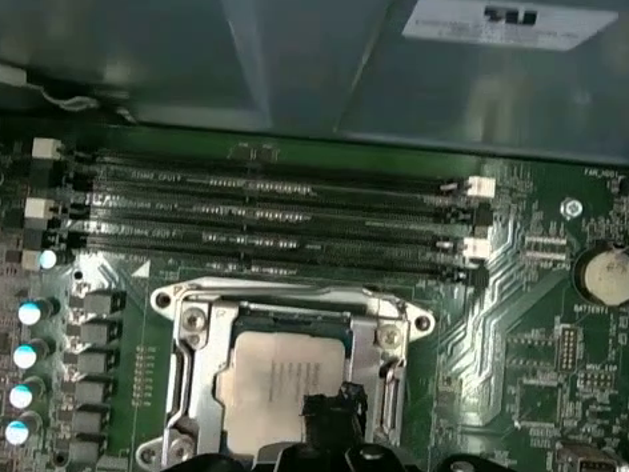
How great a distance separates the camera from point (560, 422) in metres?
0.200

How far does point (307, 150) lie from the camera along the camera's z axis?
193 mm

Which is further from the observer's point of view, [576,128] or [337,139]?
[337,139]

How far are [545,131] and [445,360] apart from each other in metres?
0.089

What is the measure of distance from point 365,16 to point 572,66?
0.148 ft

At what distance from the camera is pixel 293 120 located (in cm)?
17.1

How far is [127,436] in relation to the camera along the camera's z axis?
19.2 centimetres

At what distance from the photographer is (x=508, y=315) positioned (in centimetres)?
19.9

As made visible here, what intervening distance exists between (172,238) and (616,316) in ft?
0.548

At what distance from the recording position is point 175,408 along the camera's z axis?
0.622 feet

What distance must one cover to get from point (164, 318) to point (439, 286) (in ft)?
0.332

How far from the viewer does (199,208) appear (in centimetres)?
19.1

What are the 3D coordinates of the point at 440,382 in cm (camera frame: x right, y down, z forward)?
(4.6, 5.3, 19.7)

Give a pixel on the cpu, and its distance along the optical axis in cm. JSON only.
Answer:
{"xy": [273, 380], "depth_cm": 18.7}

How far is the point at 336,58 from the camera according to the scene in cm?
10.6

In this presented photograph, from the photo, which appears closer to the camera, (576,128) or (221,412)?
(576,128)

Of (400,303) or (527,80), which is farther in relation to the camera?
(400,303)

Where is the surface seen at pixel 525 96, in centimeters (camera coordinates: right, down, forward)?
(5.0, -3.3, 12.5)
